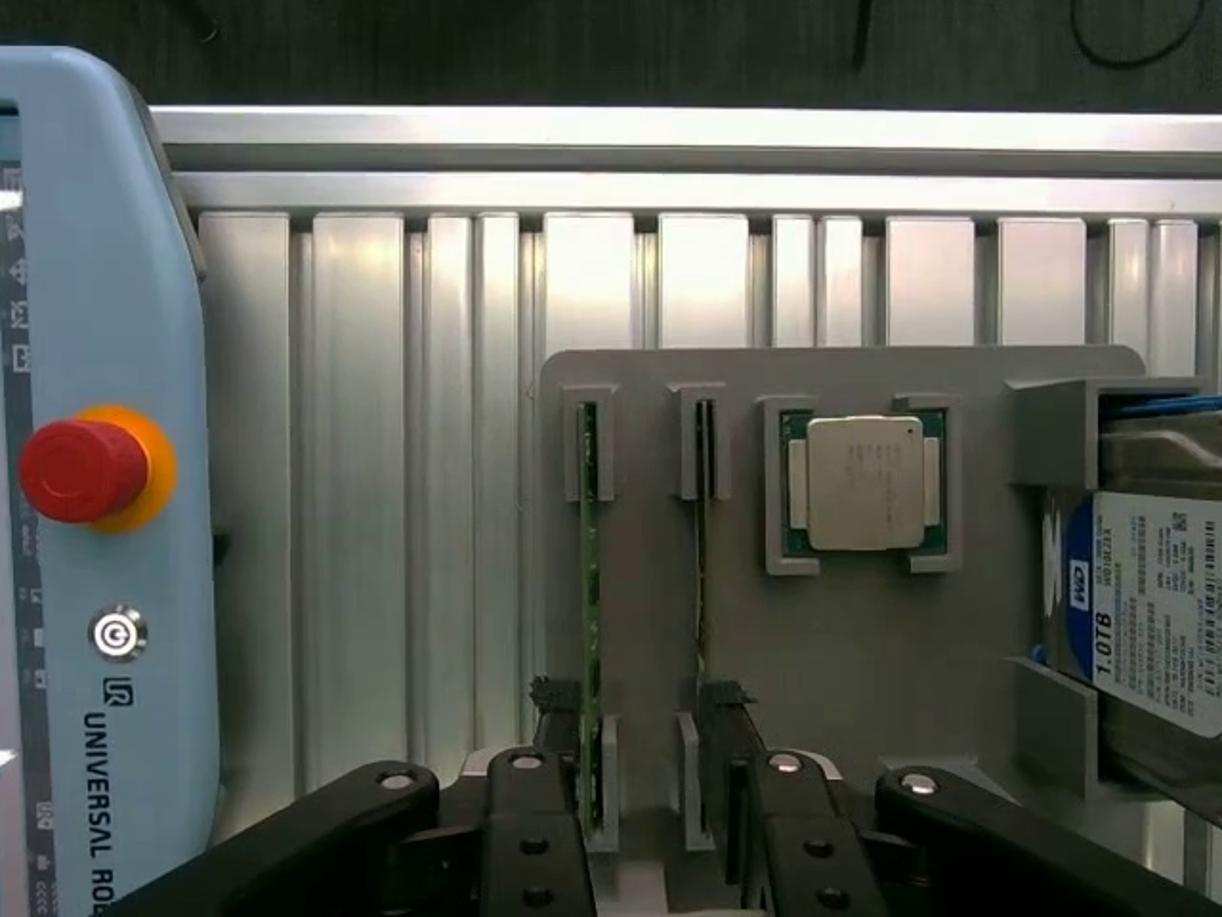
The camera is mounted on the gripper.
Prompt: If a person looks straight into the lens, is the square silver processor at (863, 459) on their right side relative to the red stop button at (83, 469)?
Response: no

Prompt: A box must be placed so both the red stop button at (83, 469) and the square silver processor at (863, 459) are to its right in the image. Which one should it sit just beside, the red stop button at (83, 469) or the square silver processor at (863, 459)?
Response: the red stop button

